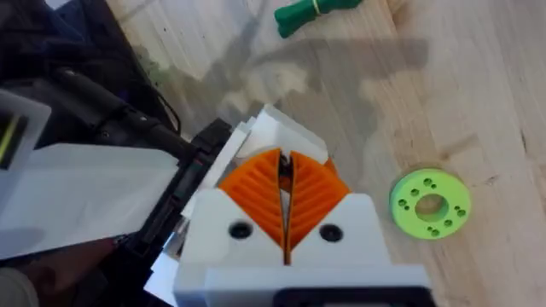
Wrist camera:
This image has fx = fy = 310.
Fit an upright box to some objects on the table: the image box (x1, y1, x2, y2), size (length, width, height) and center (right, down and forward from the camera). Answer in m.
1. lime green plastic ring: [390, 169, 471, 240], [0.092, 0.085, 0.019], [0.189, 0.060, 0.381] m

